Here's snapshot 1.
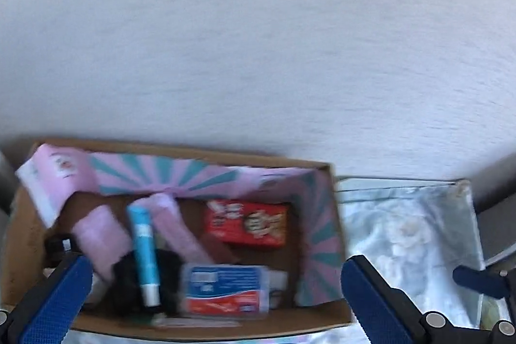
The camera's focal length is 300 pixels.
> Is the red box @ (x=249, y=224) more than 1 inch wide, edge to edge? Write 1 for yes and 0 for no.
1
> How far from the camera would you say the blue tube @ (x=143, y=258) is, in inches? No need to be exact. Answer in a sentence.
That's 11 inches.
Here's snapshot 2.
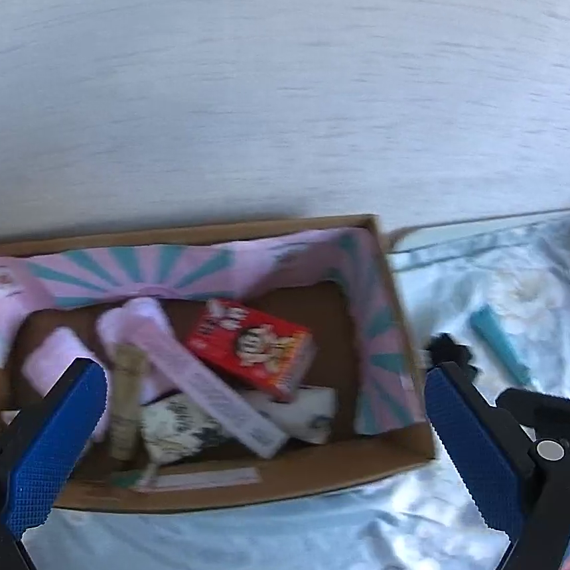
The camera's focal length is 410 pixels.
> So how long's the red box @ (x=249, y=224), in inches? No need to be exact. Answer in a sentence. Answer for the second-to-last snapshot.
I'd say 4 inches.
